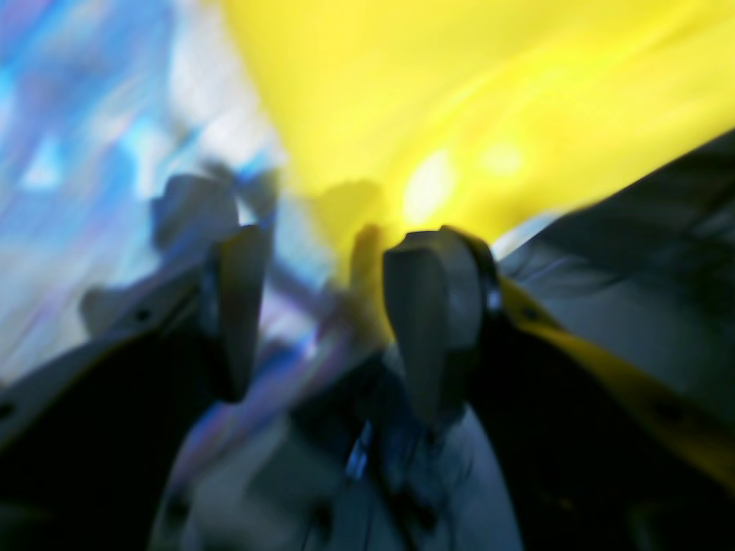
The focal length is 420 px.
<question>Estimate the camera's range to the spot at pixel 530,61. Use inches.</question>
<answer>6.2 inches</answer>
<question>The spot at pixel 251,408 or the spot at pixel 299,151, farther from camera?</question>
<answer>the spot at pixel 251,408</answer>
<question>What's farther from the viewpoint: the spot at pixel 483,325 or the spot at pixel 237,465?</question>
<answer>the spot at pixel 237,465</answer>
